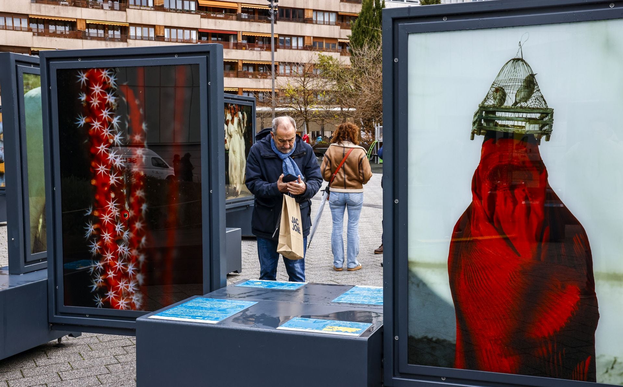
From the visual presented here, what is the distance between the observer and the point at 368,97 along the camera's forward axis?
43750mm

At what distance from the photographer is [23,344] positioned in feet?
15.2

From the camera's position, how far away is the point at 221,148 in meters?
3.83

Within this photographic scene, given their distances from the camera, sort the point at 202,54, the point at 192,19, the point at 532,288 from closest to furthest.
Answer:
the point at 532,288
the point at 202,54
the point at 192,19

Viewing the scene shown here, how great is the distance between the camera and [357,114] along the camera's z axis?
4566 centimetres

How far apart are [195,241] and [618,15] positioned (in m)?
2.59

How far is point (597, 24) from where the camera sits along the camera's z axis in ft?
8.63

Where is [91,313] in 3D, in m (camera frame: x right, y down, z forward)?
(-1.43, 0.78, 4.24)

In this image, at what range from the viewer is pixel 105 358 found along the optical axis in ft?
15.7

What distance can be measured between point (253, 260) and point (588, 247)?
252 inches

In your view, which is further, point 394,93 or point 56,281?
point 56,281

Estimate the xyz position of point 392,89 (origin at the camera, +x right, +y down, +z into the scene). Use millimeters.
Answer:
(366, -470, 2947)

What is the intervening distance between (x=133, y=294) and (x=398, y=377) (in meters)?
1.91

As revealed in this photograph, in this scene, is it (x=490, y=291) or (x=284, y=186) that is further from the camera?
(x=284, y=186)

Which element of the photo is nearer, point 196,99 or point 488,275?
point 488,275

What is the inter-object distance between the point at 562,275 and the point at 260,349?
4.50ft

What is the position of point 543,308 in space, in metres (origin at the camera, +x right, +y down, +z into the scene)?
(1.01, 0.50, 2.82)

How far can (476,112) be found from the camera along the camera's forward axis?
2832 mm

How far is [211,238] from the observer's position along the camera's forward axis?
393cm

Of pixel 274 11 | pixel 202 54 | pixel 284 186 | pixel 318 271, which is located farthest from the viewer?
pixel 274 11

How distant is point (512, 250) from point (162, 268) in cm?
221

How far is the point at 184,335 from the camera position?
3109 millimetres

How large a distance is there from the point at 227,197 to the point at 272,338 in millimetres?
7181
